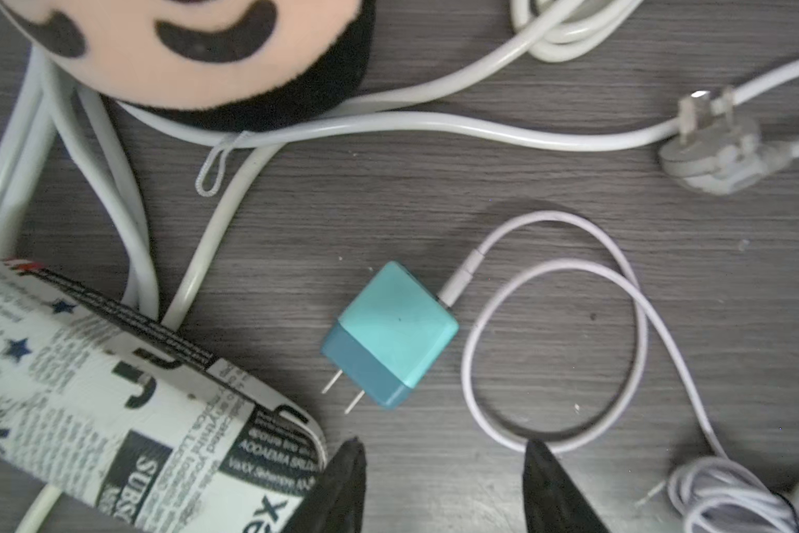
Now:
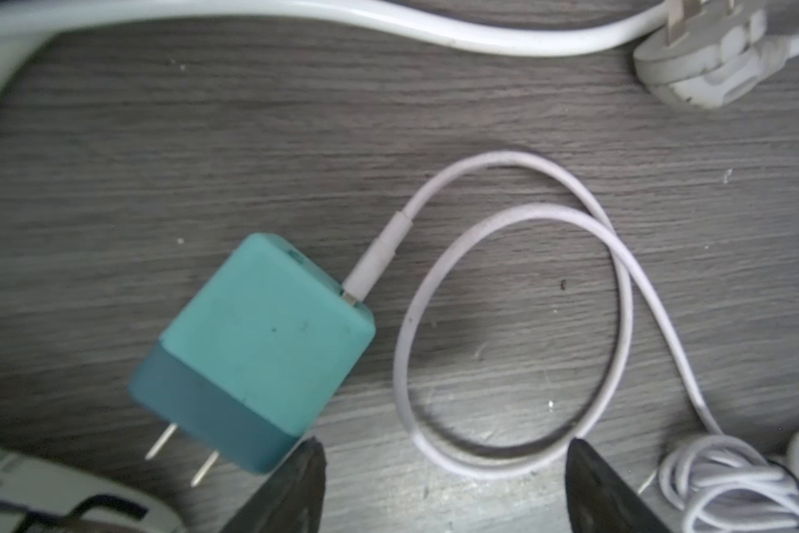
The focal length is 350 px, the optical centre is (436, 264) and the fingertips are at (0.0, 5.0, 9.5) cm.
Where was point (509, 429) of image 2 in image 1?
[542, 420]
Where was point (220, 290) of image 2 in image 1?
[371, 293]
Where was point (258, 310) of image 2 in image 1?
[390, 304]
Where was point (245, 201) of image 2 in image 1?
[380, 237]
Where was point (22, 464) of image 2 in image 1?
[249, 378]
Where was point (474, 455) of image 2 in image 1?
[514, 433]
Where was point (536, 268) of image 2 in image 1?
[573, 301]
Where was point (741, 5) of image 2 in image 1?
[740, 126]
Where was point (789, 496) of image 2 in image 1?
[782, 520]
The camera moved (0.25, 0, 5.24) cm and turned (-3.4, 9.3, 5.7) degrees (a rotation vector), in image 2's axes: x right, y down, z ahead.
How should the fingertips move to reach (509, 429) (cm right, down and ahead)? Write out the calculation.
In image 1: (542, 420)
Lens distortion: small
Corrected for the turn = (542, 420) rotated by (3.4, -9.3, -5.7) degrees = (494, 383)
Parallax in y = 383 - 429 = -46 px
Pixels from centre = 383 - 264 = 119 px
Depth = (focal length · move down - pixels from centre · move ahead) / parallax = (350 · 0 - 119 · 5.24) / (-46) = (0 - 623.56) / (-46) = -623.56 / (-46) = 13.6 cm
Right of the camera ≈ 2.8 cm
Down from the camera ≈ 6.0 cm
Offset = (right, down, depth) - fingertips = (2.8, 6.0, 13.6) - (0.0, 5.0, 9.5) = (2.8, 1.0, 4.1) cm
Is that point where the fingertips would close? no
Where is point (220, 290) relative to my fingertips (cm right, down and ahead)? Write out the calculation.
In image 1: (371, 293)
Lens distortion: small
Corrected for the turn = (371, 293) rotated by (3.4, -9.3, -5.7) degrees = (313, 282)
Parallax in x = 313 - 220 = 93 px
Pixels from centre = 313 - 436 = -123 px
Depth = (focal length · move right - pixels from centre · move ahead) / parallax = (350 · 0.25 - (-123) · 5.24) / 93 = (87.5 - (-644.52)) / 93 = 732.02 / 93 = 7.9 cm
Right of the camera = (x - centre x) · depth / focal length = (220 - 436) · 7.9 / 350 = -4.9 cm
Down from the camera = (y - centre y) · depth / focal length = (290 - 264) · 7.9 / 350 = 0.6 cm
Offset = (right, down, depth) - fingertips = (-4.9, 0.6, 7.9) - (0.0, 5.0, 9.5) = (-4.9, -4.4, -1.6) cm
Is that point where the fingertips would close? no
